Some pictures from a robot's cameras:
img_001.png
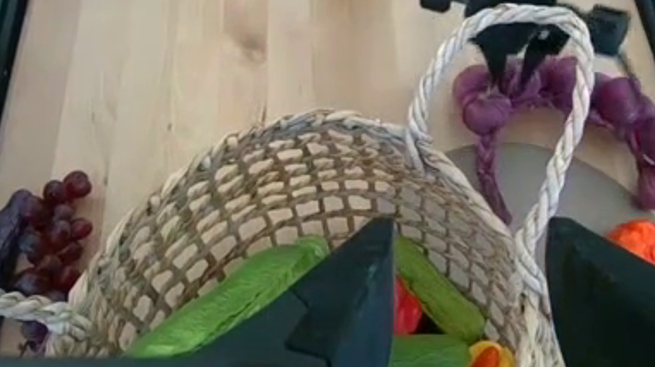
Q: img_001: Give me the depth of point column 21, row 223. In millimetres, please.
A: around 478 mm
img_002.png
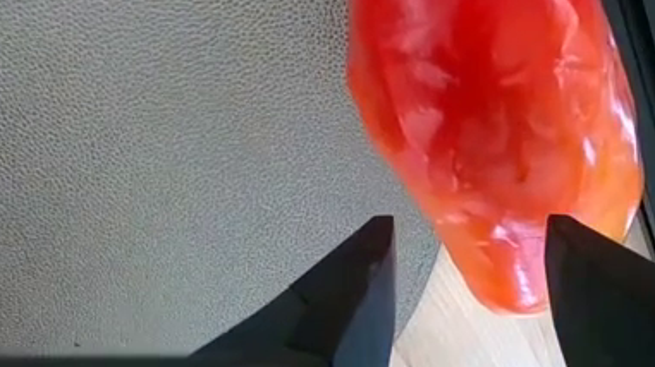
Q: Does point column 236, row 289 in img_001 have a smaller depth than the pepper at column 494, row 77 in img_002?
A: no
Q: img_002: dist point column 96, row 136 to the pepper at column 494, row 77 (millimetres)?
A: around 117 mm
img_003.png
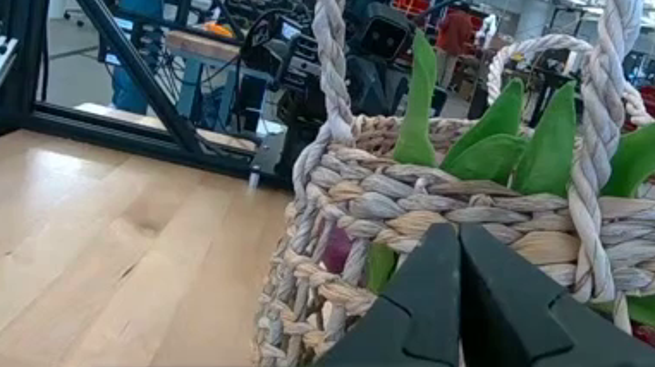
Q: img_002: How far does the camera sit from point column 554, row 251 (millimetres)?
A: around 95 mm
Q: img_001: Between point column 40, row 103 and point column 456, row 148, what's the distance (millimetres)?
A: around 404 mm
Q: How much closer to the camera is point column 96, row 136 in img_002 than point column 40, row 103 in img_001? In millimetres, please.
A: 381 mm
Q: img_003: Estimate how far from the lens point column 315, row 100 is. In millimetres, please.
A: around 740 mm
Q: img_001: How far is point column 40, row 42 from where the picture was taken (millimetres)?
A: around 577 mm
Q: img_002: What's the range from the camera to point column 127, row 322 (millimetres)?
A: around 200 mm
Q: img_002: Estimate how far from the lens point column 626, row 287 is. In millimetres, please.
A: around 72 mm
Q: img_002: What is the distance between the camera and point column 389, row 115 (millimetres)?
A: around 121 mm
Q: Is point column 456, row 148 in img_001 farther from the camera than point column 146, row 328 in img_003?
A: yes
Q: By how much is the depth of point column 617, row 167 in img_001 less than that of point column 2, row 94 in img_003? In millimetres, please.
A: 185 mm
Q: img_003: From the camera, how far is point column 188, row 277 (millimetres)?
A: around 522 mm
